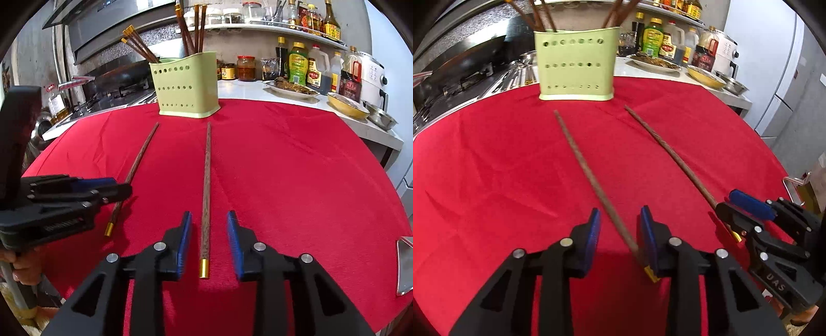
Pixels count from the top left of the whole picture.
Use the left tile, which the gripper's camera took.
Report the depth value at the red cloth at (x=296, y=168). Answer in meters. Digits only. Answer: 0.182
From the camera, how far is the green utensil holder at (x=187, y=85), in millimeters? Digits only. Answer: 275
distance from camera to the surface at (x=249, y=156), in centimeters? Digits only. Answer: 20.7
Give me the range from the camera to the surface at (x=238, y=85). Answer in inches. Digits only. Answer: 22.6
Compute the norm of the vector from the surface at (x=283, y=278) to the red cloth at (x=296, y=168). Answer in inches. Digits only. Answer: 6.4
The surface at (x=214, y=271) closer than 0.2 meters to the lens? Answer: yes
